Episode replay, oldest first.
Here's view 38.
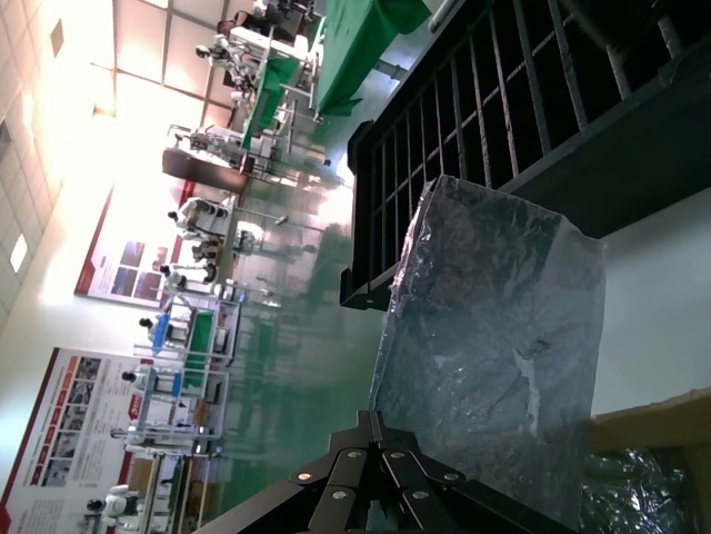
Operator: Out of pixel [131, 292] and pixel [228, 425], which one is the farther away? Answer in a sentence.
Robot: Pixel [131, 292] sits farther back.
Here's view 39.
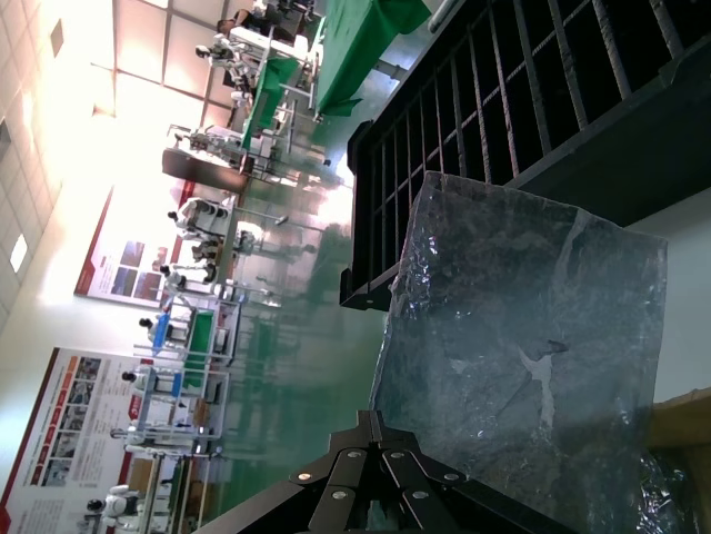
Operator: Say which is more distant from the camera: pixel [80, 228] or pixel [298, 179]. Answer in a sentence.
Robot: Pixel [80, 228] lies farther out.
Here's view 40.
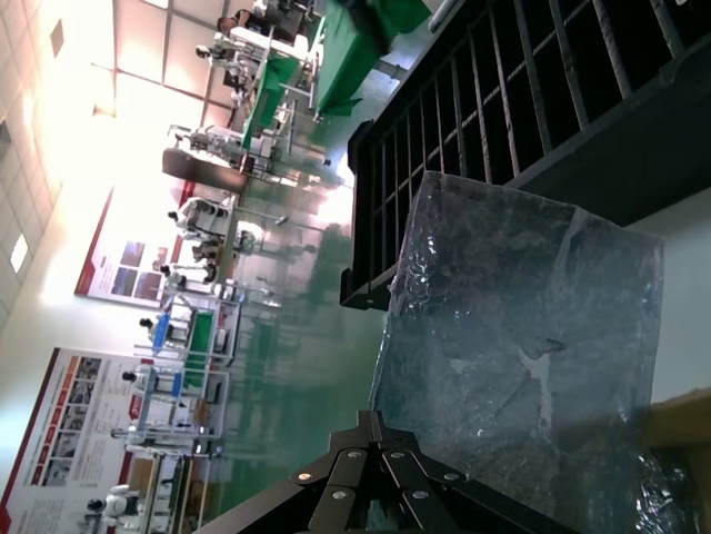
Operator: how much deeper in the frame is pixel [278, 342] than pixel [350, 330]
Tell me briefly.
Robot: Something like 1.59 m.
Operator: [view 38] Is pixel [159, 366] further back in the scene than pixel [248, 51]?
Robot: yes
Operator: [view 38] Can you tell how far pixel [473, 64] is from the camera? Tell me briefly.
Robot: Roughly 0.53 m from the viewpoint.
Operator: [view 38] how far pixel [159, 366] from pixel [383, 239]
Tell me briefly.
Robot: About 6.93 m, straight-line.
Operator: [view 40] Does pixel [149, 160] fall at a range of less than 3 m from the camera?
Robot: no
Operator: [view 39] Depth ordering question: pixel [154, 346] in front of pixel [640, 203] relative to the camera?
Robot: no
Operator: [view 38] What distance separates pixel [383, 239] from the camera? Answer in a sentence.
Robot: It's roughly 0.67 m from the lens.
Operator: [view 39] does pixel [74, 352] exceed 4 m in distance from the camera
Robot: yes
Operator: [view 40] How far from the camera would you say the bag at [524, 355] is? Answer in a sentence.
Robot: It's 0.23 m away.
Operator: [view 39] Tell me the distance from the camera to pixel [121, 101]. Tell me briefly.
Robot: Roughly 8.06 m.
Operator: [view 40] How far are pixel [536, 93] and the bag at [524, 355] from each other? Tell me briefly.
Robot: Looks like 0.29 m.
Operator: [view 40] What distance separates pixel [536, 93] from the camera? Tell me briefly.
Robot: Maybe 0.41 m.
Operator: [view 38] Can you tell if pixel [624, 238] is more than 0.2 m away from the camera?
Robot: yes
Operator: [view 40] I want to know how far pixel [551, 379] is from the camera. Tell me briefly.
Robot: Approximately 0.23 m.
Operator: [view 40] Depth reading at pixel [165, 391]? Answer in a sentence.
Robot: I'd say 6.32 m.
